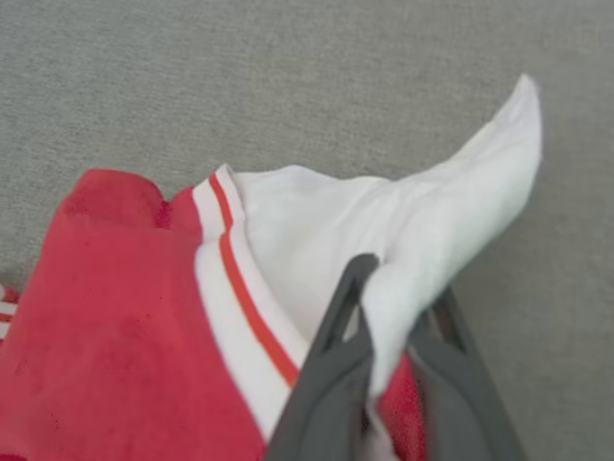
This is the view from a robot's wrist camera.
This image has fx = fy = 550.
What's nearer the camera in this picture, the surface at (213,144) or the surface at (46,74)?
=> The surface at (213,144) sits closer.
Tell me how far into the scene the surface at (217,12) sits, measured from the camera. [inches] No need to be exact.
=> Somewhere near 11 inches.
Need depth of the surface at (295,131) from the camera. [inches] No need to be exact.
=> About 10 inches from the camera.
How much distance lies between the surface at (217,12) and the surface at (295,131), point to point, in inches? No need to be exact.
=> They're about 4 inches apart.
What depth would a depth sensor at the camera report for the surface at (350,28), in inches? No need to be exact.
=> The depth is 11 inches.
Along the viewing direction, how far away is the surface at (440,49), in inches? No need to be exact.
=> Roughly 10 inches.
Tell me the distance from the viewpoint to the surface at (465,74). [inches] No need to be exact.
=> I'd estimate 10 inches.
